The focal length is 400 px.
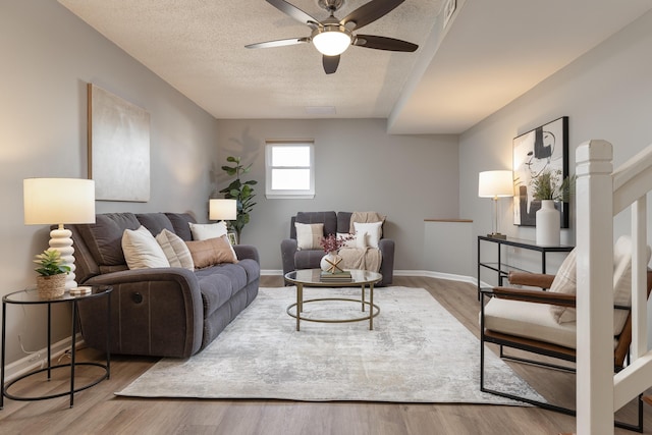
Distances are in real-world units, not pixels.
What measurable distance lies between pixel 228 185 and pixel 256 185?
1.44 ft

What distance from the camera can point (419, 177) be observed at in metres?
6.39

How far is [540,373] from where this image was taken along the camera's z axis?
2.51 m

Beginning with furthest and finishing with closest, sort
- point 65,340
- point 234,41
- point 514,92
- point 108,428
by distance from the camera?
point 514,92 > point 234,41 > point 65,340 > point 108,428

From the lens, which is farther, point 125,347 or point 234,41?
point 234,41

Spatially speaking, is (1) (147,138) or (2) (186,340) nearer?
(2) (186,340)

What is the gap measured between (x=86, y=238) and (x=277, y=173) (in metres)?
3.89

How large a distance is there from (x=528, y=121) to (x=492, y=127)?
0.95 meters

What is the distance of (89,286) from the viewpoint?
8.21ft

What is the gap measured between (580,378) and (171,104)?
4.78 metres

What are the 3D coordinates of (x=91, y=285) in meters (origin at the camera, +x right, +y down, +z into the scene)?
(-1.53, 0.45, 2.59)

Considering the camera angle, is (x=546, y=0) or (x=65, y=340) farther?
(x=65, y=340)

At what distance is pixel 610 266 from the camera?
3.37 feet

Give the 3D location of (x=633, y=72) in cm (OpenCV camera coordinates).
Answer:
(204, -96, 263)

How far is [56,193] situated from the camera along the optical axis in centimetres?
225

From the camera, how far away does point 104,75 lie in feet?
11.1

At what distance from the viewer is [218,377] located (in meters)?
2.42

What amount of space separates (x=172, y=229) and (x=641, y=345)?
3725mm

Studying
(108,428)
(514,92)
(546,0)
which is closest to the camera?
(108,428)

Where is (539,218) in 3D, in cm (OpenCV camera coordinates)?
(181, 1, 336)

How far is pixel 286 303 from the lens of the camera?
4.35 m

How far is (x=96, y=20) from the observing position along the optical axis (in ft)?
10.3

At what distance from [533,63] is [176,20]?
293 centimetres
